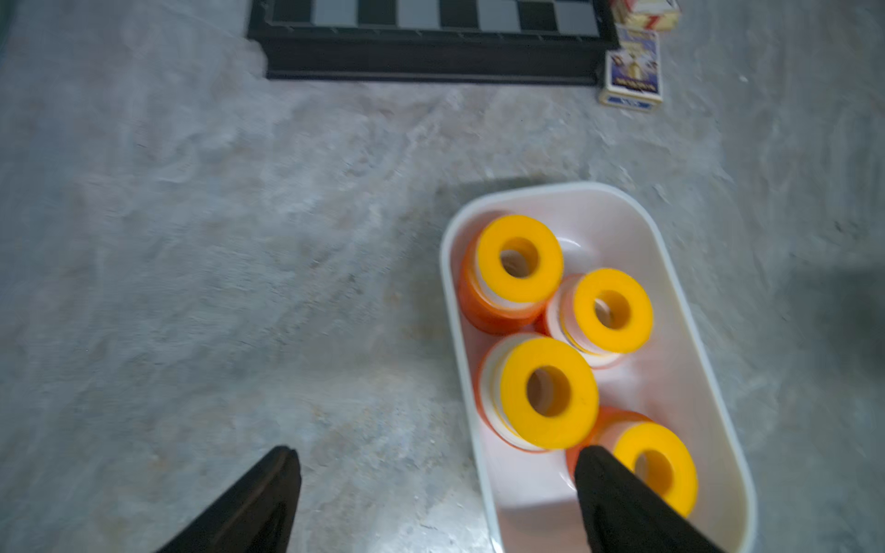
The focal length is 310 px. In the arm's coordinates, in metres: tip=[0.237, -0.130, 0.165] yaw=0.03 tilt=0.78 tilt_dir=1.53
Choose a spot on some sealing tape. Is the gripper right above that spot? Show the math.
Sealing tape: at (548, 392)
Where the gripper would land: (425, 413)
Gap right in the image ≈ 0.083 m
Gap up in the image ≈ 0.015 m
Image right, in the arm's axes = (cos(yaw), sin(yaw)) = (cos(0.03), sin(0.03)) = (1.000, 0.030)
Image up, in the arm's axes = (-sin(yaw), cos(yaw)) = (-0.030, 1.000)
Move = gap right · image right + gap up · image up = 0.083 · (1.000, 0.030) + 0.015 · (-0.030, 1.000) = (0.083, 0.017) m
Goal = tip + move = (0.237, -0.130) + (0.083, 0.017) = (0.320, -0.113) m
Distance to move = √(0.083² + 0.017²) = 0.085 m
Lined up (within 0.02 m)? 0.085 ≥ 0.02, so no
